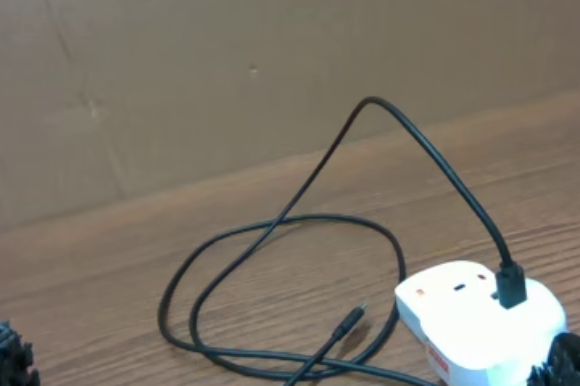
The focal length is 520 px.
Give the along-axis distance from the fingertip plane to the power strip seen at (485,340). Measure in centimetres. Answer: 13cm
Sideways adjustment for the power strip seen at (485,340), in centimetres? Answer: Right by 9cm
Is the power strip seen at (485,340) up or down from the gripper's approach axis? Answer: Down
